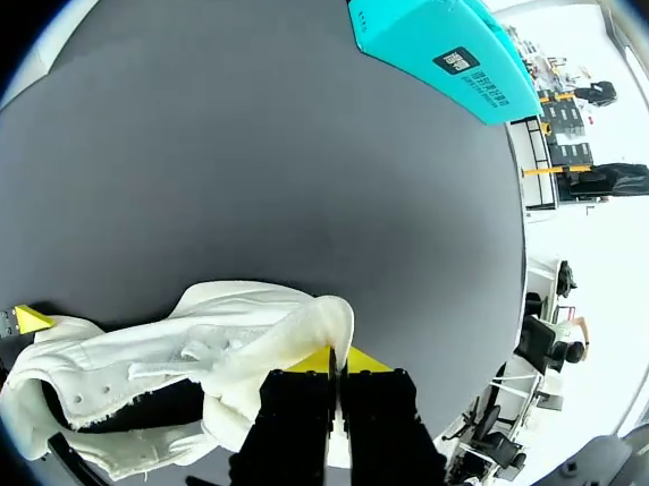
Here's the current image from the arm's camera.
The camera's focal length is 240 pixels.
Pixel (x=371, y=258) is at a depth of two hundred forty-one millimetres.
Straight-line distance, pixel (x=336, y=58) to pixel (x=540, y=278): two thousand nine hundred forty-eight millimetres.
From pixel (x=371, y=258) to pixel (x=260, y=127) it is one hundred sixty-seven millimetres.
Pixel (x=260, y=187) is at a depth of one hundred eighty-eight millimetres.
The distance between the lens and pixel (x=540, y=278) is one thousand eight hundred thirty-one millimetres.
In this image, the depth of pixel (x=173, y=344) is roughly one hundred thirty-eight millimetres.
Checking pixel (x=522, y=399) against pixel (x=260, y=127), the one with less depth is pixel (x=260, y=127).
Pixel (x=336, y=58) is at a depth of two hundred twenty-three millimetres.
